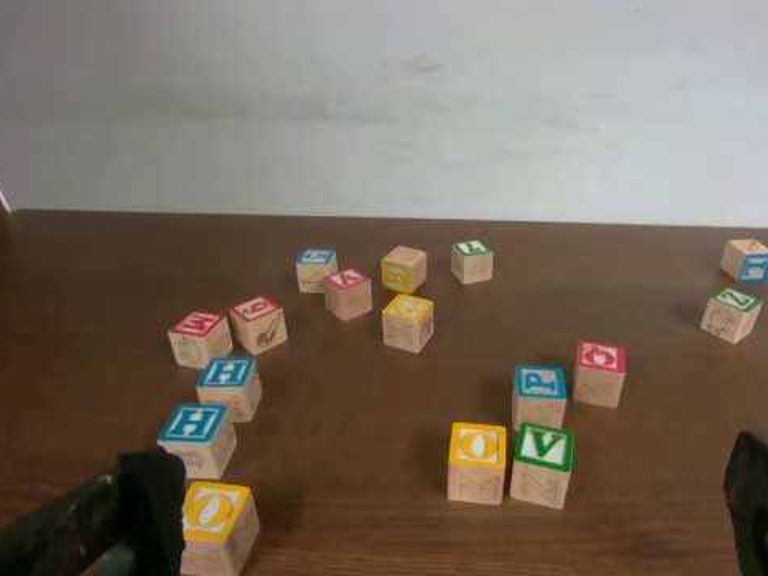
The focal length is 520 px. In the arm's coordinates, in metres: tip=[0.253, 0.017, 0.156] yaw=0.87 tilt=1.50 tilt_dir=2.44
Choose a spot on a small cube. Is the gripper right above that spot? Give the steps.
Small cube: at (199, 434)
Where the gripper would land: below the image
Offset right in the image ≈ -0.128 m
Offset up in the image ≈ 0.141 m
Image right, in the arm's axes = (cos(yaw), sin(yaw)) = (cos(0.87), sin(0.87)) = (0.645, 0.764)
Image up, in the arm's axes = (-sin(yaw), cos(yaw)) = (-0.764, 0.645)
Move = offset right × image right + offset up × image up = -0.128 × (0.645, 0.764) + 0.141 × (-0.764, 0.645) = (-0.190, -0.007) m
Goal = tip + move = (0.253, 0.017) + (-0.190, -0.007) = (0.063, 0.010) m
Distance to move = √((-0.190)² + (-0.007)²) = 0.190 m
Lined up (within 0.02 m)? 0.190 ≥ 0.02, so no
